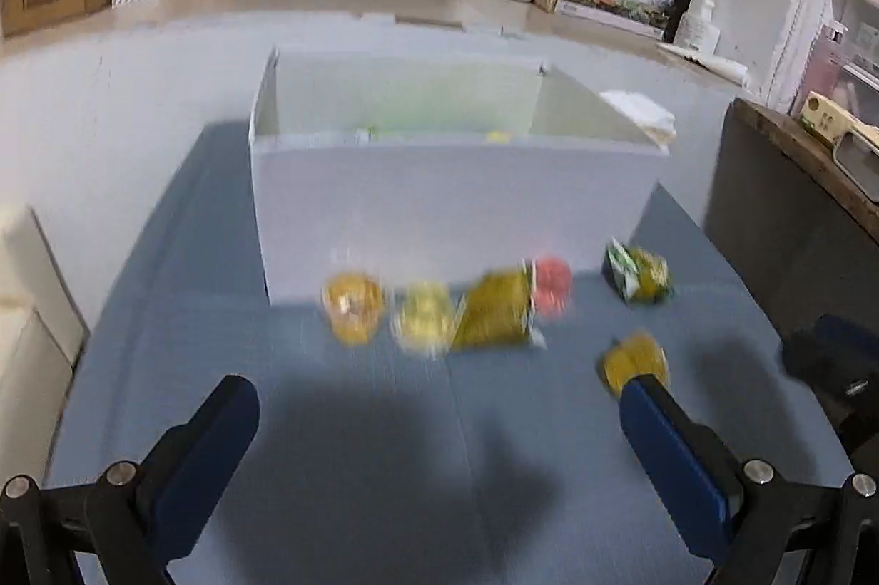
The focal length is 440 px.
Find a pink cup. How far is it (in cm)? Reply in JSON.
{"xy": [553, 286], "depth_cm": 30.5}
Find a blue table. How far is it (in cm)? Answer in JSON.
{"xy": [380, 471], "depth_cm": 20.6}
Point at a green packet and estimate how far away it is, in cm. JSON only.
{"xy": [638, 273], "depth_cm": 32.0}
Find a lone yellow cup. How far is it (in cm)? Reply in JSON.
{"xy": [635, 362], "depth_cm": 25.2}
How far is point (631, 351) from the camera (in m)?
0.259
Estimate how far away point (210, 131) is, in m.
0.461
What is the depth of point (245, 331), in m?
0.257
